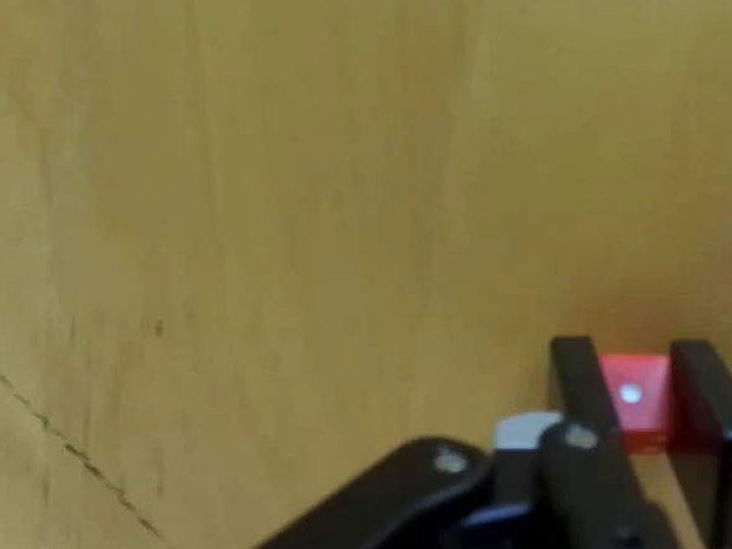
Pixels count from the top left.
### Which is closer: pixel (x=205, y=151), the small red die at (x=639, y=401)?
small red die at (x=639, y=401)

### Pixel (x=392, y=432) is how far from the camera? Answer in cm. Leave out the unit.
19.1

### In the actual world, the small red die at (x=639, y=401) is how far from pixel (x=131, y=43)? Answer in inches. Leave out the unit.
4.6

